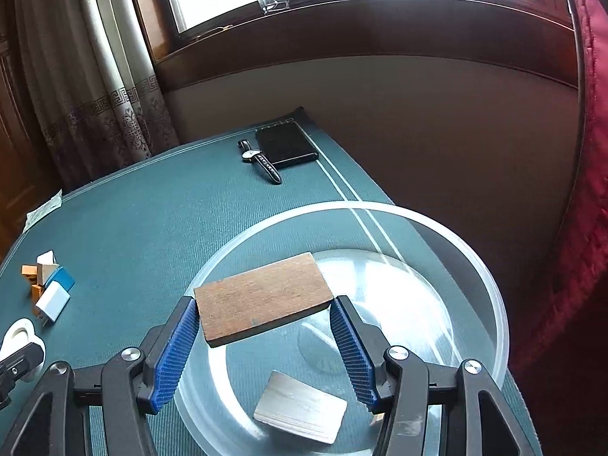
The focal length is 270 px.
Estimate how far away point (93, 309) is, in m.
0.248
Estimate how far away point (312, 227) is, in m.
0.241
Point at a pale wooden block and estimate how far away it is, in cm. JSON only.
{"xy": [302, 406], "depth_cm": 11.8}
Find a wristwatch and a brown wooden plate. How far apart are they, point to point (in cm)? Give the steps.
Wristwatch: pixel (260, 161), depth ≈ 37.5 cm
Brown wooden plate: pixel (262, 298), depth ≈ 11.6 cm
Offset in the image plane ≈ 12.8 cm
Depth offset = 37.5 - 11.6 = 25.9 cm
Straight-line distance = √(offset in the image plane² + depth offset²) = √(12.8² + 25.9²) = 28.9 cm
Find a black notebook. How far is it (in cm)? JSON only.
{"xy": [287, 143], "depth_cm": 42.2}
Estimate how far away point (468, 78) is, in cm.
31.0
